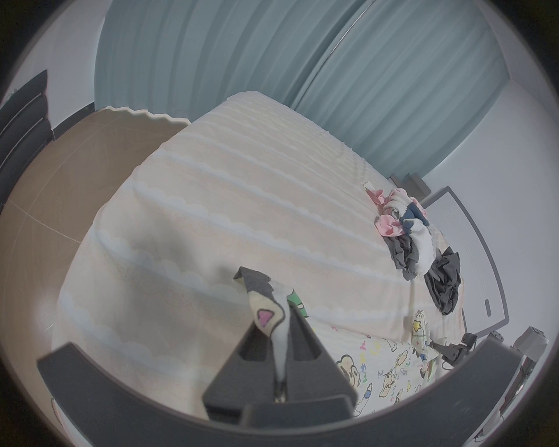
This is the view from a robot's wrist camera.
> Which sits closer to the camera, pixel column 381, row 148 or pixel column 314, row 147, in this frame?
pixel column 314, row 147
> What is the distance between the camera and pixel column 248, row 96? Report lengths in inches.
around 21.6 inches
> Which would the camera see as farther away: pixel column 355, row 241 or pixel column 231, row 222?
pixel column 355, row 241
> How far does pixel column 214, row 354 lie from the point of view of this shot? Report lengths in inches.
around 3.8 inches
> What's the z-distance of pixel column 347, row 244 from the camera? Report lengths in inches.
around 10.5 inches
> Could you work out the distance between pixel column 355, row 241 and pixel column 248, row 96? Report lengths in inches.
around 28.5 inches
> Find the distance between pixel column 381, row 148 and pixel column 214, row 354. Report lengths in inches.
around 65.1 inches
